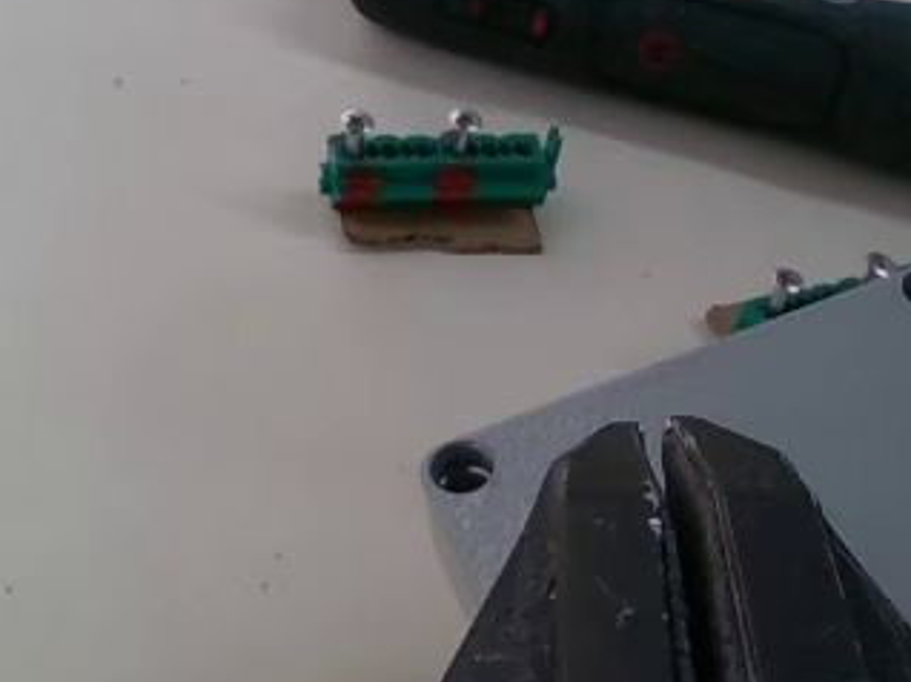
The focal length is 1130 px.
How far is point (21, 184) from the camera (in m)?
0.21
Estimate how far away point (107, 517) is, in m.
0.18
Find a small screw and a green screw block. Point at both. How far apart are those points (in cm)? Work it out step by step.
Small screw: pixel (468, 124), depth ≈ 22.2 cm
Green screw block: pixel (405, 170), depth ≈ 22.1 cm
Gap in the image plane ≈ 1.5 cm
Depth gap = 22.2 - 22.1 = 0.1 cm
Total distance = √(gap in the image plane² + depth gap²) = √(1.5² + 0.1²) = 1.5 cm
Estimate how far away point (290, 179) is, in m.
0.23
